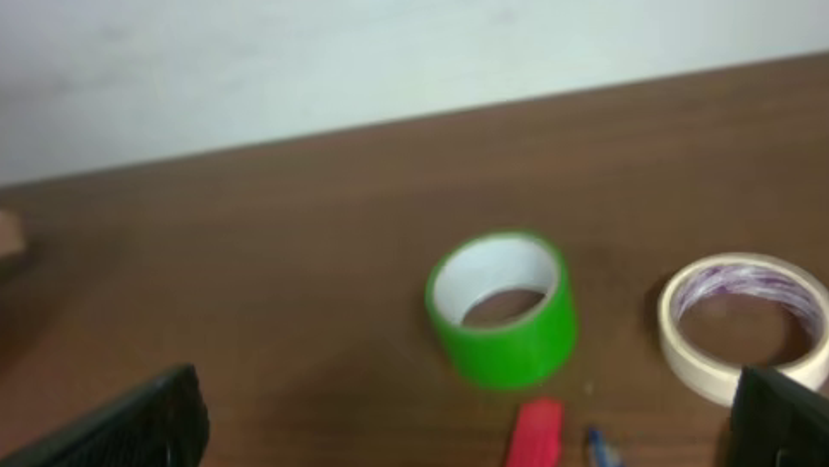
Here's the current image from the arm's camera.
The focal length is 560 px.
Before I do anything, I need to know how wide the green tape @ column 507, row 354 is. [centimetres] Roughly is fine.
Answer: 8 cm
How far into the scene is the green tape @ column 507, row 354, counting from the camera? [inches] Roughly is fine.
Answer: 13 in
